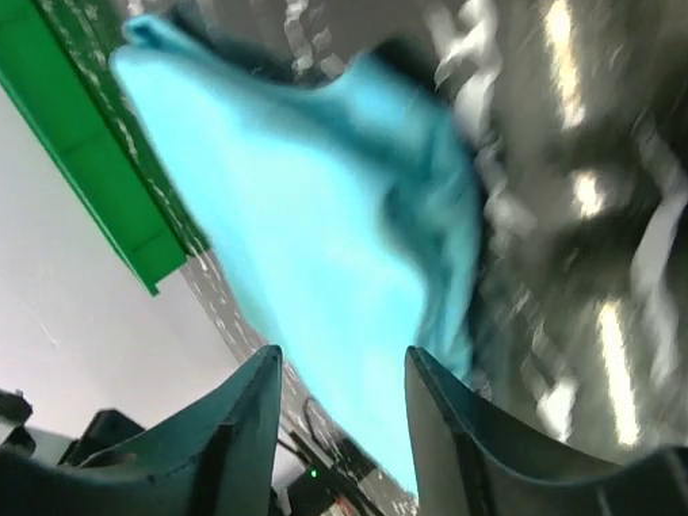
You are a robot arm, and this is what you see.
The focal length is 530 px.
the point at [434, 333] range from camera ... 16.3cm.
the point at [434, 333]–the point at [524, 126] distance ... 7.3cm.
the point at [524, 126] camera depth ... 11.1cm.
